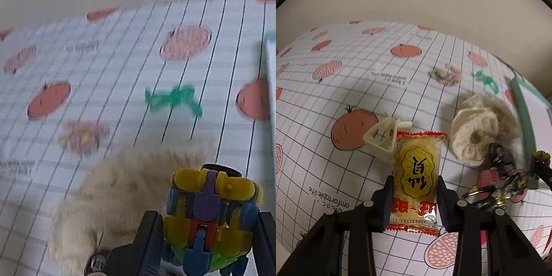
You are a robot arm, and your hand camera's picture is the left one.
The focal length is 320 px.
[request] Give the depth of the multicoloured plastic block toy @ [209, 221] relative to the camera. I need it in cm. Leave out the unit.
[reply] 10.7
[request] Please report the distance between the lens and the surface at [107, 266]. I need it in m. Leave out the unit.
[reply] 0.090
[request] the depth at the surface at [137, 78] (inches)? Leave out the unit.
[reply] 15.4
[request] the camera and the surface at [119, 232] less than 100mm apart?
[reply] No.
